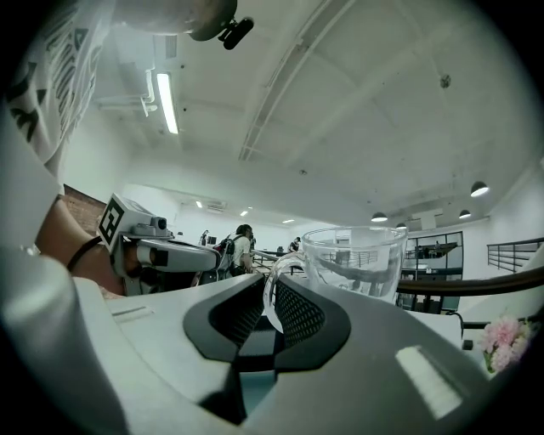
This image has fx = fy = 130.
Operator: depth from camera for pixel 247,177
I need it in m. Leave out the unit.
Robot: 3.40
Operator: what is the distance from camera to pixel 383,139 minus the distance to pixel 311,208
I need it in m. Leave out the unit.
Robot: -2.00
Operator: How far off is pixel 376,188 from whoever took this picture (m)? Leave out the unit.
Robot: 3.85
